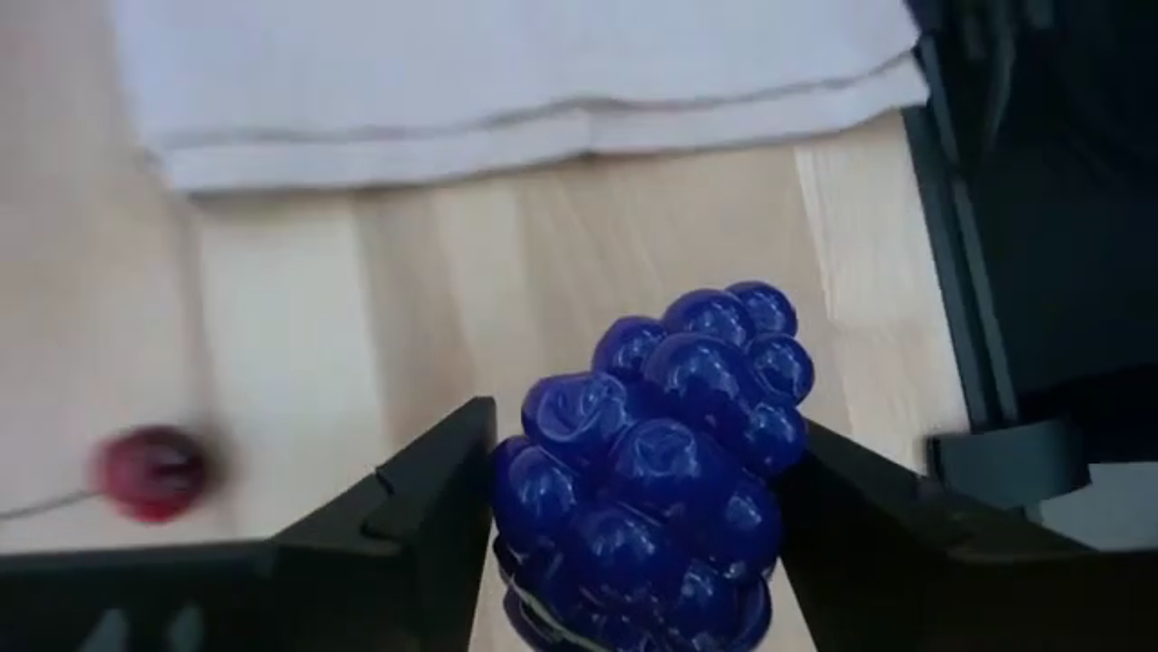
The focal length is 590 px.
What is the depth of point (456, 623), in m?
0.077
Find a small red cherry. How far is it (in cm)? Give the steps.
Pixel: (154, 460)
Edge pixels: (151, 426), (151, 522)
Size in pixels = 522 - 426 = 96 px
Physical size ≈ 2.3 cm
Distance = focal length * physical size / size in pixels = 590 * 2.3 / 96 = 14.1 cm
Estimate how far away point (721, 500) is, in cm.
7.4
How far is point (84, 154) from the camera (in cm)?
14.9
